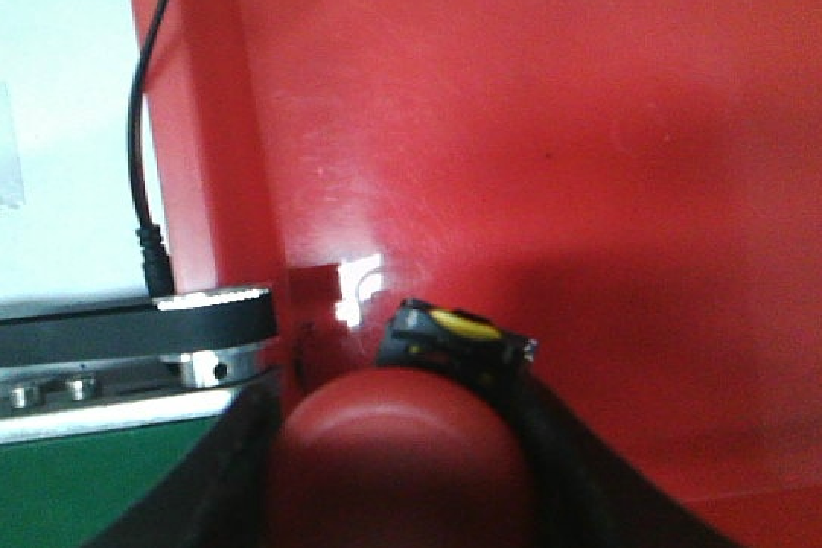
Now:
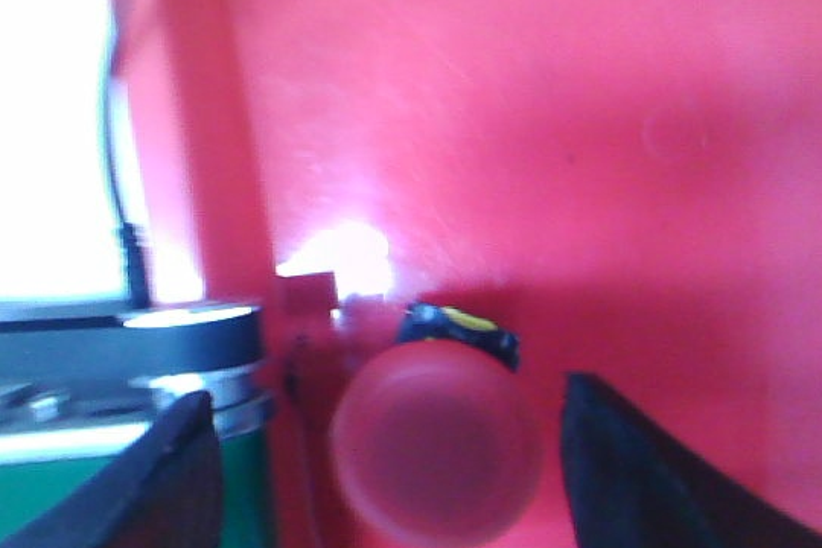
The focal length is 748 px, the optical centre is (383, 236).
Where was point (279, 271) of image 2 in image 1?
[287, 264]
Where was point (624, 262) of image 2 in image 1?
[600, 251]
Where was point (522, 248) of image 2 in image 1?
[508, 241]
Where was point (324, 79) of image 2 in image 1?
[326, 92]
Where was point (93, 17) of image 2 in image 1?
[118, 40]
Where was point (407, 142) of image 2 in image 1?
[401, 146]
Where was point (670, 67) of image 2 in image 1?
[637, 75]
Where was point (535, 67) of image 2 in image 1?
[515, 77]
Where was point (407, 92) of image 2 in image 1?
[400, 101]
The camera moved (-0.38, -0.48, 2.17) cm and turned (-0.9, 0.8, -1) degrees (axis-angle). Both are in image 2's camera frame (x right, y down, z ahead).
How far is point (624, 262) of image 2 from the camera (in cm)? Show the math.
Same point in image 1: (600, 251)
Lens distortion: small
Without the rotation = (600, 251) rotated by (0.9, -0.8, 1) degrees = (588, 243)
Shift in x = 588 − 624 = -36 px
Pixels from centre = 588 − 383 = 205 px
Depth = (focal length × move right − pixels from centre × move ahead) ÷ shift = (748 × (-0.38) − 205 × 2.17) ÷ (-36) = (-284.24 − 444.85) ÷ (-36) = -729.09 ÷ (-36) = 20.3 cm
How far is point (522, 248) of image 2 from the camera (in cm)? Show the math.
Same point in image 1: (508, 241)
Lens distortion: small
Without the rotation = (508, 241) rotated by (0.9, -0.8, 1) degrees = (497, 231)
Shift in x = 497 − 522 = -25 px
Pixels from centre = 497 − 383 = 114 px
Depth = (focal length × move right − pixels from centre × move ahead) ÷ shift = (748 × (-0.38) − 114 × 2.17) ÷ (-25) = (-284.24 − 247.38) ÷ (-25) = -531.62 ÷ (-25) = 21.3 cm
